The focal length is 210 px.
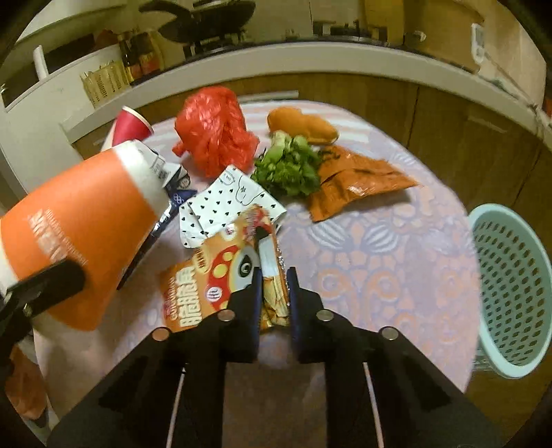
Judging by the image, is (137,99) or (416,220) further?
(137,99)

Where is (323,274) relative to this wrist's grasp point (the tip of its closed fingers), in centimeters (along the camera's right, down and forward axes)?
(3.1, -0.3, 0.8)

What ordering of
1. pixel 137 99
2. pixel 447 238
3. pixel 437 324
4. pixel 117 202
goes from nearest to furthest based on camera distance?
pixel 117 202, pixel 437 324, pixel 447 238, pixel 137 99

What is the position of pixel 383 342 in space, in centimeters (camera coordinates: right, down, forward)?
(3.9, 4.3, 6.0)

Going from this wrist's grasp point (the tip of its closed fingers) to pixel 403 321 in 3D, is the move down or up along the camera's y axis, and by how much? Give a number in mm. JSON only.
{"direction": "down", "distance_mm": 27}

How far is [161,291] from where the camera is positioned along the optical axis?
135 millimetres

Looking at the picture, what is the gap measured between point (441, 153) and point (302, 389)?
507mm

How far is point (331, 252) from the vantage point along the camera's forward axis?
146mm

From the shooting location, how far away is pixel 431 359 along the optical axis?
0.290 feet

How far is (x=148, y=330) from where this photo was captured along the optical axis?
0.411 ft

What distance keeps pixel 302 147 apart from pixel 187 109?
125mm

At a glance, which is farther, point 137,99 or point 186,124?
point 137,99

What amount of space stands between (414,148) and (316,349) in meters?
0.461

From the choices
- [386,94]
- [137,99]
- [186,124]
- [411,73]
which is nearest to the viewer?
[186,124]

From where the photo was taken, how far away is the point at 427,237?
0.470 feet

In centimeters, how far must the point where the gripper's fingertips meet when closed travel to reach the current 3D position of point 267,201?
5.9

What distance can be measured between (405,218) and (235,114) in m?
0.200

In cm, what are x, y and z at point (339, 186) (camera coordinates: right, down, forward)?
(5.0, -2.9, 16.1)

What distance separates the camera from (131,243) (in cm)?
9.4

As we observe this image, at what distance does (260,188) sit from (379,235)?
100 mm

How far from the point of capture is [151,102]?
1.174ft

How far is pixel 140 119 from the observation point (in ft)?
0.544

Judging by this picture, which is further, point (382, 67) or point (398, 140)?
point (398, 140)

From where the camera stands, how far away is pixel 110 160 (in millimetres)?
79

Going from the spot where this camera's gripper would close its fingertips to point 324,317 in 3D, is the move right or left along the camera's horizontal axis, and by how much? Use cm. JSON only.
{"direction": "right", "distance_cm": 1.8}

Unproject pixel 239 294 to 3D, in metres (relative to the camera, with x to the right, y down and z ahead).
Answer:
(-0.016, 0.032, 0.092)

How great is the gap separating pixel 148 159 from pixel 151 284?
10.7 centimetres
